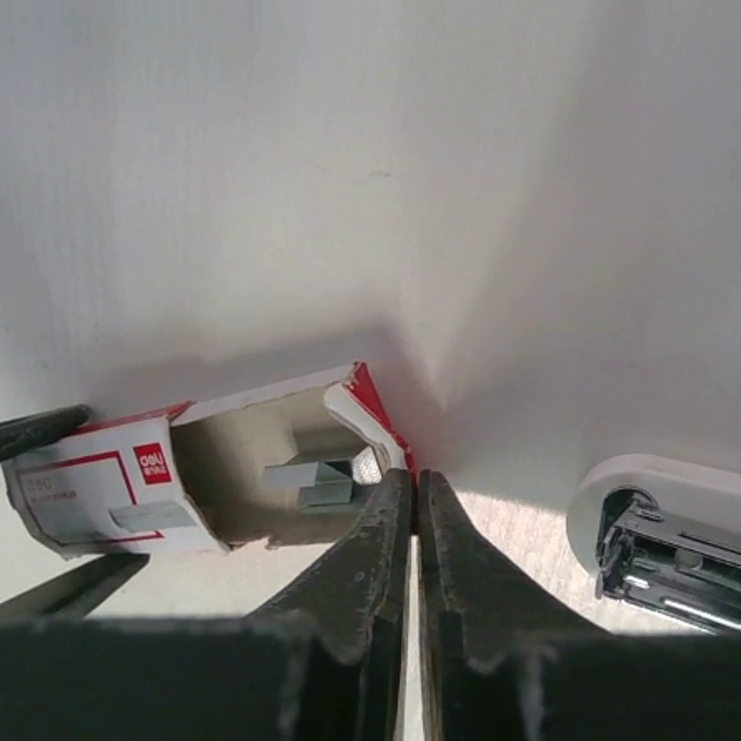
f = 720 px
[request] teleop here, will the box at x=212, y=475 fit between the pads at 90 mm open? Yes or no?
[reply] yes
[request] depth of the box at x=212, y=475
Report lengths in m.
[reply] The depth is 0.173 m.
